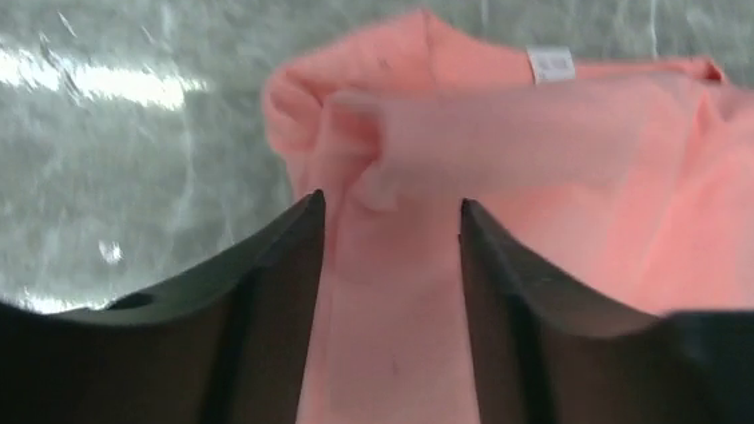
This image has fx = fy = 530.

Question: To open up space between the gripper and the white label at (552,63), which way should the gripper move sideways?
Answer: Left

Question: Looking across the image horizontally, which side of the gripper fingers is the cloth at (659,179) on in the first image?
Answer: Right

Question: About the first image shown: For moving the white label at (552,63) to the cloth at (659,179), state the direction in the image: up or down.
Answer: Down

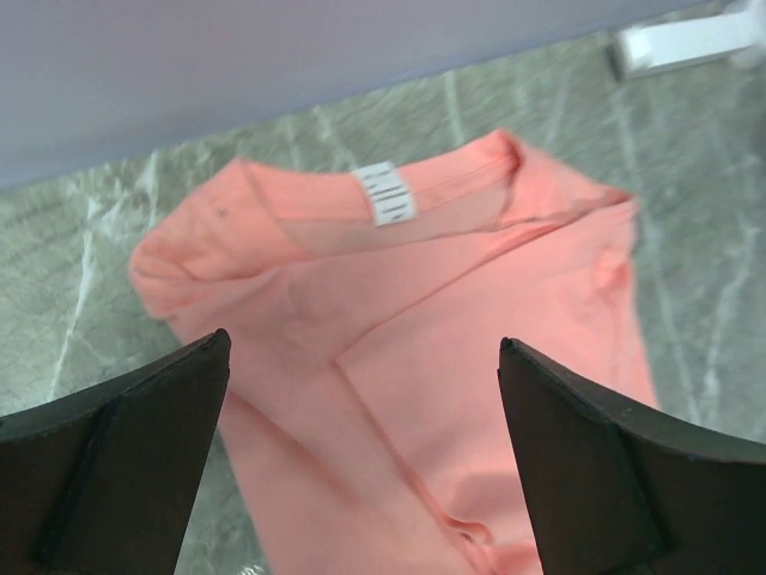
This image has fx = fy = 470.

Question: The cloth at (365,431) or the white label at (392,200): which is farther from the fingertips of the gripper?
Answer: The white label

